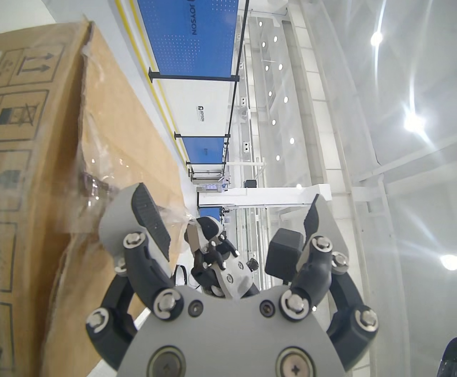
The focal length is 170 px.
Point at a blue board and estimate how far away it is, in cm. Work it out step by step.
Position in the image: (191, 35)
Opposite edges: (149, 38), (234, 38)
Size in the image = 234 - 149 = 85 px
Actual size: about 90.8 cm
Depth = focal length * actual size / size in the image = 170 * 90.8 / 85 = 181.6 cm
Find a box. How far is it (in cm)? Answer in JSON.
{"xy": [88, 101], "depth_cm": 11.3}
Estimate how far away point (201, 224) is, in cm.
26.9
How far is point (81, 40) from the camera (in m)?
0.107
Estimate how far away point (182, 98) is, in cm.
255.2
